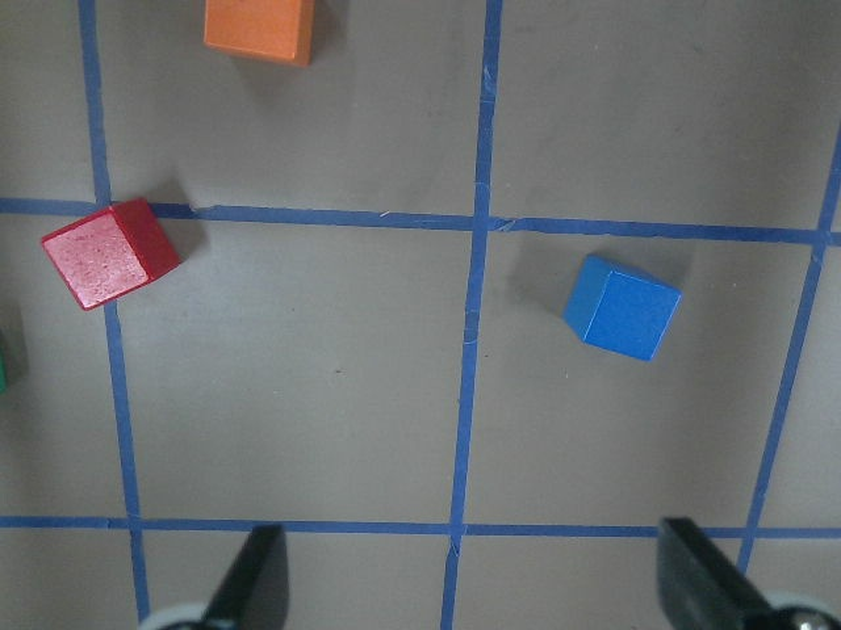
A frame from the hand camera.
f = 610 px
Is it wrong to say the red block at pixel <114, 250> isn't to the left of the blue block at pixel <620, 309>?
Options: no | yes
yes
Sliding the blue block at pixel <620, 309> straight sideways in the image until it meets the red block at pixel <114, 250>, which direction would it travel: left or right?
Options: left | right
left
